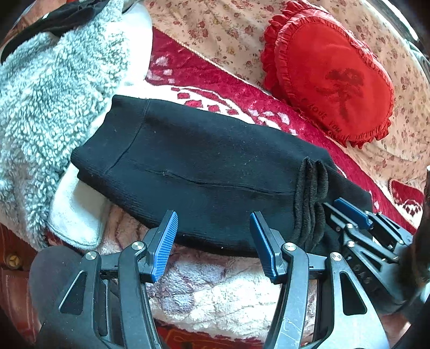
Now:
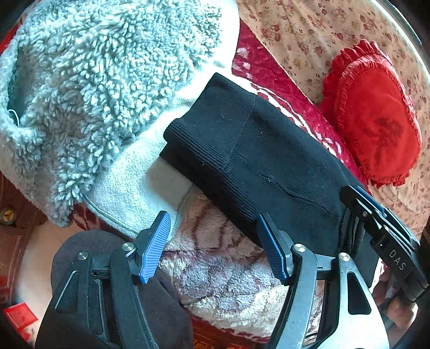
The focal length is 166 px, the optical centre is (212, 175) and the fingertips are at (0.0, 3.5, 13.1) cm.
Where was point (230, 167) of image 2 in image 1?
[110, 172]
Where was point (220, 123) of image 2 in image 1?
[112, 137]
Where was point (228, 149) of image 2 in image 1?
[114, 157]
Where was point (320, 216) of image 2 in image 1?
[246, 198]
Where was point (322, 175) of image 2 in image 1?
[242, 153]
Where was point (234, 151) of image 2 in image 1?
[121, 157]
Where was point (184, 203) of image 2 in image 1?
[103, 213]
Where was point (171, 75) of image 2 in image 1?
[81, 112]
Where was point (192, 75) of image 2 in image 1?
[102, 104]
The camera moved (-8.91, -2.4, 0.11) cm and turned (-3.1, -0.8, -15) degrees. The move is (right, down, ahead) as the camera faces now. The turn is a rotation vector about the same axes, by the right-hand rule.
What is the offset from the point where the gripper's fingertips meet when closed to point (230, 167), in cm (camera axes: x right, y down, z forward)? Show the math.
In image 1: (110, 172)
Lens distortion: too large to triangulate
Depth by eye ≈ 11.8 cm
Right of the camera = (x − centre x) × depth / focal length = (230 − 212) × 11.8 / 166 = 1.3 cm
Down from the camera = (y − centre y) × depth / focal length = (167 − 175) × 11.8 / 166 = -0.6 cm
Offset = (right, down, depth) − fingertips = (1.3, -0.6, 11.8) − (0.0, 3.5, 13.1) = (1.3, -4.1, -1.3) cm
Between the fingers? no
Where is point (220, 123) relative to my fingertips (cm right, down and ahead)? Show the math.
In image 1: (112, 137)
Lens distortion: too large to triangulate
Depth by eye ≈ 13.7 cm
Right of the camera ≈ 0.6 cm
Down from the camera ≈ -4.5 cm
Offset = (right, down, depth) − fingertips = (0.6, -4.5, 13.7) − (0.0, 3.5, 13.1) = (0.6, -8.0, 0.6) cm
Between the fingers? no
